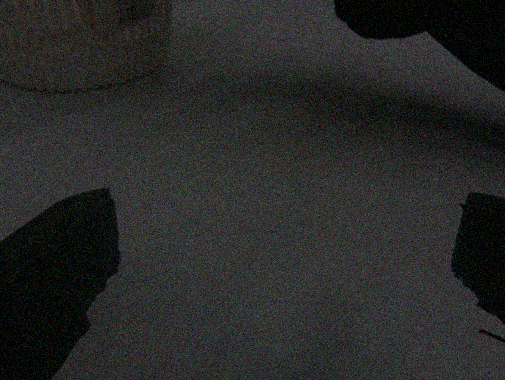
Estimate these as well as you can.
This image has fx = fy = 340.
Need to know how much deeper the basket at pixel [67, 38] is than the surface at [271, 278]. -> 5.7 cm
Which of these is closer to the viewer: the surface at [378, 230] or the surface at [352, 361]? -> the surface at [352, 361]
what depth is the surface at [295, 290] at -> 15.6 cm
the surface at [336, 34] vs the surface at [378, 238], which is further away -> the surface at [336, 34]
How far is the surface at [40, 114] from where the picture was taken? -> 21.8 cm
